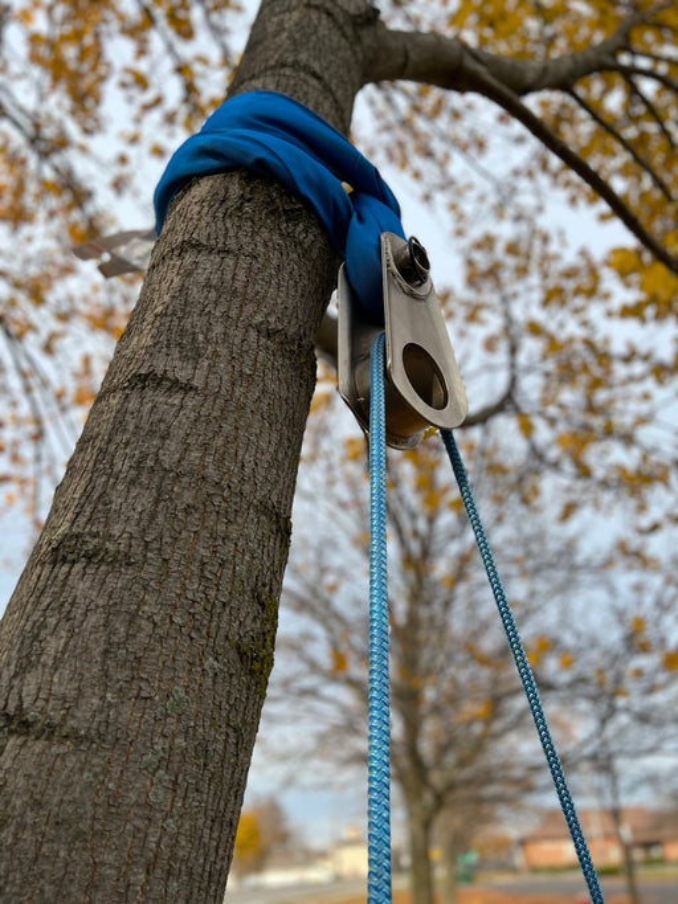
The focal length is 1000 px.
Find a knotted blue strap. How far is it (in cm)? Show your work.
Location: (301, 171)
Endpoints: (208, 121), (401, 234)
Span in the image = √((401 - 208)² + (234 - 121)²) = 224 px
Actual span ≈ 19.0 cm
Distance from the camera = focal length · actual span / span in the image = 1000 · 19.0 / 224 = 84.8 cm
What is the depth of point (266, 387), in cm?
74.0
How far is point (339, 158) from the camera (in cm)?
88.2
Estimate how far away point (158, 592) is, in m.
0.652
